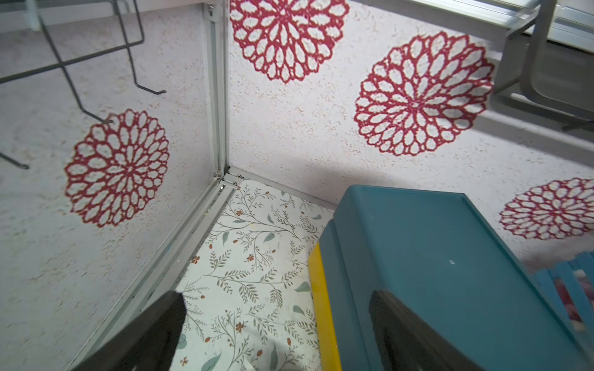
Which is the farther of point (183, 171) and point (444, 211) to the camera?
point (183, 171)

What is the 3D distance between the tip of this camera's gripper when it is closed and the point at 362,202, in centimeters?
20.4

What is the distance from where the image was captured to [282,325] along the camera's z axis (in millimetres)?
353

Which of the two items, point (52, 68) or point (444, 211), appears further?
point (444, 211)

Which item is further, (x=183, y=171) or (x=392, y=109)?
(x=183, y=171)

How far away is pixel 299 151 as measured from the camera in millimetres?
527

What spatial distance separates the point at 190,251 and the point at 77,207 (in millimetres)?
202

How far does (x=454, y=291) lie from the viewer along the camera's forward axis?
20.9cm

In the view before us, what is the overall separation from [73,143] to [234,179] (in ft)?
1.20

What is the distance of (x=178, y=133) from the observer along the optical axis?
1.289 ft

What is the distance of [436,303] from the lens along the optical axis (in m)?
0.20

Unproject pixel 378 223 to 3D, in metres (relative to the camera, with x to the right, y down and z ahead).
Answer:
(0.115, 0.045, 0.250)

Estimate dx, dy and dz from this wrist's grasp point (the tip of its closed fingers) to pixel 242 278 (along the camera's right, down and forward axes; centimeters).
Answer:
(-7.6, 11.6, 29.8)

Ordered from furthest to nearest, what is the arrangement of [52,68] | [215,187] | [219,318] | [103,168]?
[215,187] > [219,318] > [103,168] > [52,68]

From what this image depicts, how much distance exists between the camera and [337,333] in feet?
0.92

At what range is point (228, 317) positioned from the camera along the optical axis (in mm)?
346

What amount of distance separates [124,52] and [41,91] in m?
0.10

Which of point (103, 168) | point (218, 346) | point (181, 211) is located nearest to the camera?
point (103, 168)

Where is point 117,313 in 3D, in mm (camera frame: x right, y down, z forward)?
(-273, 203, 344)

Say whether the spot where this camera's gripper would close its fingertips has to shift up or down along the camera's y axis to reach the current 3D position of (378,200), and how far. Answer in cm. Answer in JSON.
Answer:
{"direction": "up", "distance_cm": 2.9}

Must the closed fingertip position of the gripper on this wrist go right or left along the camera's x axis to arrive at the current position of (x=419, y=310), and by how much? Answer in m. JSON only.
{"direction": "right", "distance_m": 0.126}

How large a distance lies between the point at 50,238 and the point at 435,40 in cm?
58.0

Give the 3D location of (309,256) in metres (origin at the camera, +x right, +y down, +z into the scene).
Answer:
(0.054, 0.139, 0.422)

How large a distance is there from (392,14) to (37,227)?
20.96 inches

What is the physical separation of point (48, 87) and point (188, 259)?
1.016ft

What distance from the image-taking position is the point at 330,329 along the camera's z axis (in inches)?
11.81

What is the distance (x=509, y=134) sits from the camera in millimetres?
367
